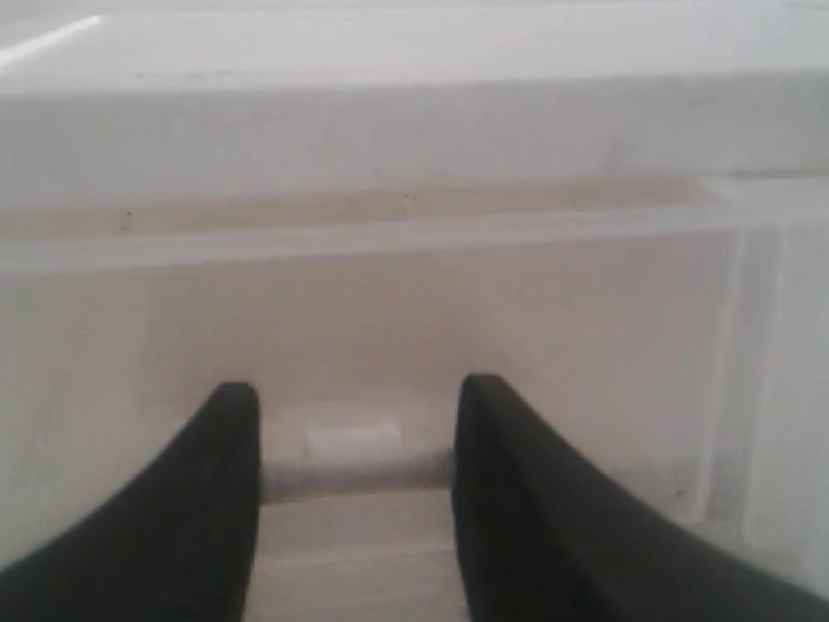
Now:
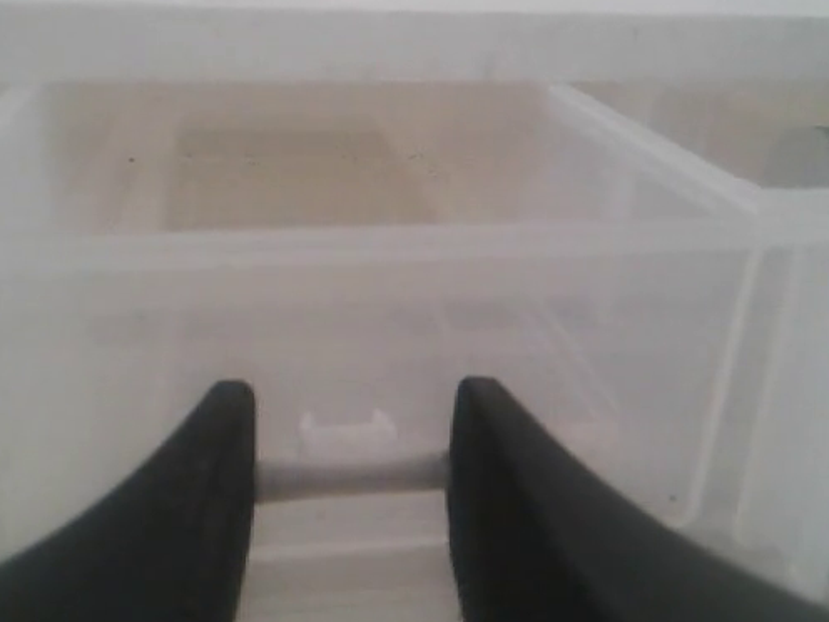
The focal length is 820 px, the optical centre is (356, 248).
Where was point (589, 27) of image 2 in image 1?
[769, 101]
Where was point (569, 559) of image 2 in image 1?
on the gripper
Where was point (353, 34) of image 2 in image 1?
[430, 121]
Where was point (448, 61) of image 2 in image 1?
[568, 155]
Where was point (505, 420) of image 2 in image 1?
on the gripper
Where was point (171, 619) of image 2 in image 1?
on the gripper
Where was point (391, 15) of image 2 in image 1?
[487, 93]
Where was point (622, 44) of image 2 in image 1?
[815, 123]
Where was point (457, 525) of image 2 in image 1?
on the gripper
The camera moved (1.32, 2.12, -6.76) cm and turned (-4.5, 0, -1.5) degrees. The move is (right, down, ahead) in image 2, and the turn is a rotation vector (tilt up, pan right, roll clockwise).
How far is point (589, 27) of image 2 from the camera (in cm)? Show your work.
Same point in image 1: (769, 101)
Lens distortion: small
With the camera's turn undone = (769, 101) rotated by (4.5, 0, 1.5) degrees = (781, 45)
Disparity in x = 781 - 589 = 192 px
Pixels from centre = 781 - 356 = 425 px
Depth = (focal length * move right - pixels from centre * move ahead) / disparity = (820 * 1.32 - 425 * (-6.76)) / 192 = (1082.4 - (-2873)) / 192 = 3955.4 / 192 = 20.6 cm
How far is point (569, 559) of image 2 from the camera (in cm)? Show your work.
Same point in image 1: it moves with the camera, so can't triangulate
Estimated depth: about 7.1 cm
